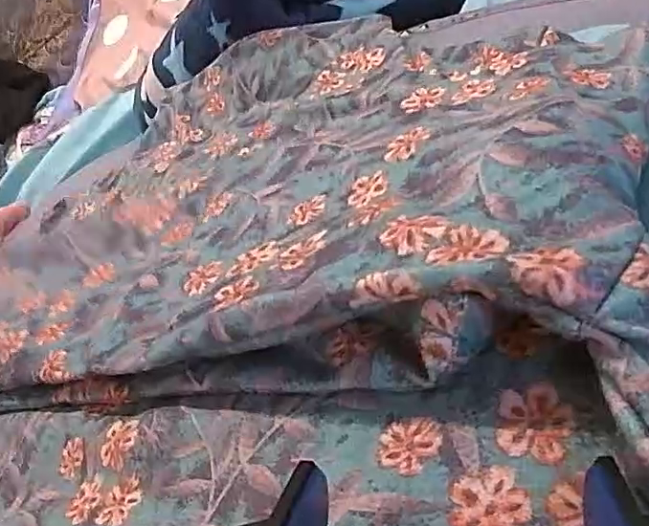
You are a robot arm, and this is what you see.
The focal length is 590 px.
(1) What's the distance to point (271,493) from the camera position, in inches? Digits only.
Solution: 5.6
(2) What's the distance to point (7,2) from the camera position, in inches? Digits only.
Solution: 51.6
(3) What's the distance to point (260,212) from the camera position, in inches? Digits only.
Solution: 9.6
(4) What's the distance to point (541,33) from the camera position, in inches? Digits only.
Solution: 9.6
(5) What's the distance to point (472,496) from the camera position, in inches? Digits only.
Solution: 4.5
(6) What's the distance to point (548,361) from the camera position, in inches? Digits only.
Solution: 5.2
